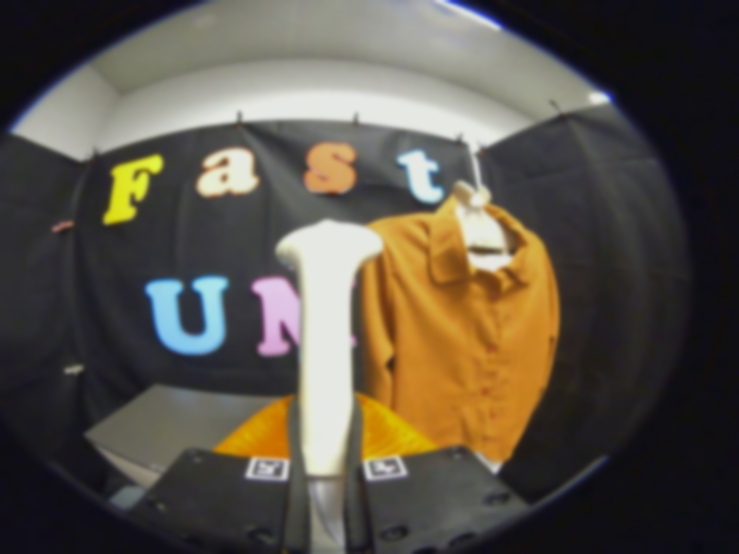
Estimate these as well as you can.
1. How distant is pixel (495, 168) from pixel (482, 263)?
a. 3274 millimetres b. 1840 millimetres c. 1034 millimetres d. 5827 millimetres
c. 1034 millimetres
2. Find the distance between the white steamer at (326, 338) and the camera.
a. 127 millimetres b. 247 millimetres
a. 127 millimetres
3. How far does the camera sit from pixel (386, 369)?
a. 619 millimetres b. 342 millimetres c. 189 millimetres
b. 342 millimetres
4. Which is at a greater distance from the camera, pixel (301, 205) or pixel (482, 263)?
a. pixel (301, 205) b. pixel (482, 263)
a. pixel (301, 205)
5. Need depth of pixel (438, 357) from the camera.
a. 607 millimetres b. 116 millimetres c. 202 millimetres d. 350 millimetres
d. 350 millimetres
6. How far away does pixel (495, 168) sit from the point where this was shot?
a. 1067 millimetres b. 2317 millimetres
a. 1067 millimetres
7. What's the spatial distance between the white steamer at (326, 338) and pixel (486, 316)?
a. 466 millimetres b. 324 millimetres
b. 324 millimetres
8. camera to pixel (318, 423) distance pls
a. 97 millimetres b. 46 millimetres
a. 97 millimetres
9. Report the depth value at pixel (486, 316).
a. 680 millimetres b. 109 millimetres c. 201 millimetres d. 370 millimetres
d. 370 millimetres
